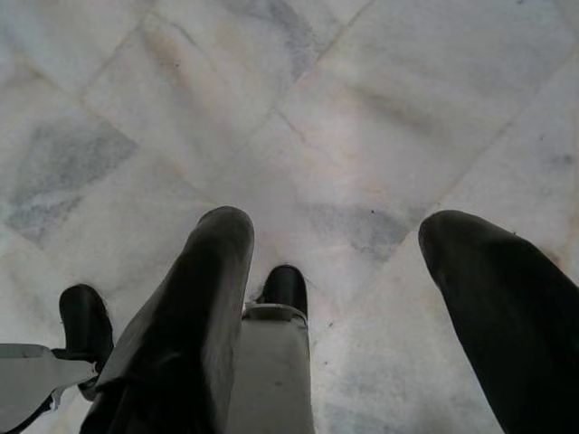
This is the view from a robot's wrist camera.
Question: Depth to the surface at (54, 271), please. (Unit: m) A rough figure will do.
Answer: 0.62

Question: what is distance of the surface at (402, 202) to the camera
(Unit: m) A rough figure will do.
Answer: 0.61

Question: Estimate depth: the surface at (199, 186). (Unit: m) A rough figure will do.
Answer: 0.62

